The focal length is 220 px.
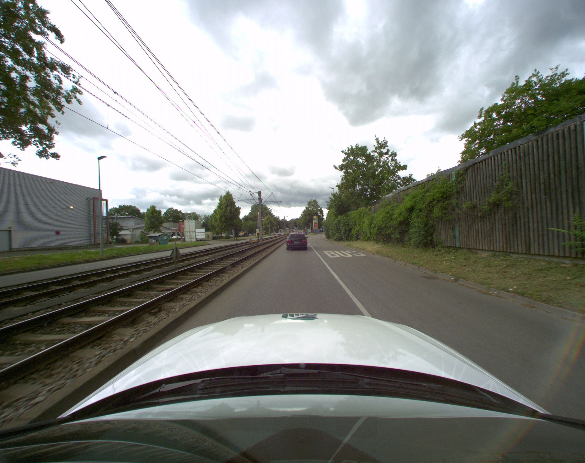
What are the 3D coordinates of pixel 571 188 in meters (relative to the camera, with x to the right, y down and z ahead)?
(6.28, -0.94, 5.00)

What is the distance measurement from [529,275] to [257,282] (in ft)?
22.9

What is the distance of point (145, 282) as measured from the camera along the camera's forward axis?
282 inches

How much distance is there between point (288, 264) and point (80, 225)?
38959 mm

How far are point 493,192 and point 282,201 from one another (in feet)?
88.1

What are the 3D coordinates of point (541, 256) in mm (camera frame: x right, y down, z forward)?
(6609, 688, 5908)

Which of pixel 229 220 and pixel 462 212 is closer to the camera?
pixel 462 212

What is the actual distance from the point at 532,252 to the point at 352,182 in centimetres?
2490

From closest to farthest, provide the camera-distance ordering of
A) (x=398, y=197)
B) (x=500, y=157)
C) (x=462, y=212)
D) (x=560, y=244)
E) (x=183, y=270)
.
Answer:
(x=560, y=244)
(x=500, y=157)
(x=462, y=212)
(x=183, y=270)
(x=398, y=197)

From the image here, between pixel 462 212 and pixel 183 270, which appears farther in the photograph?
pixel 183 270

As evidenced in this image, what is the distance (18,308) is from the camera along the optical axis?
4832 mm

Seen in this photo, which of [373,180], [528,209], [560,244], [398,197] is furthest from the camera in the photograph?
[373,180]

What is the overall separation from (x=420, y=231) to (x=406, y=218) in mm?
1638

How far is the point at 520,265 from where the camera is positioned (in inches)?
232

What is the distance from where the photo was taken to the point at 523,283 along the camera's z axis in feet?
16.1

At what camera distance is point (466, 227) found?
8157 mm

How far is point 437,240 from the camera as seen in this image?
9.68 m

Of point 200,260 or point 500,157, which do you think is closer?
point 500,157

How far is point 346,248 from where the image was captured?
18944 millimetres

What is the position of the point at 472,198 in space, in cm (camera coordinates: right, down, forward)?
(628, -112, 783)

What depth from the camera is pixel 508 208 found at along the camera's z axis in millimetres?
6422

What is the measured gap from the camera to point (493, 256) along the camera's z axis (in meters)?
7.05

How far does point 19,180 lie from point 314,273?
37.6 meters
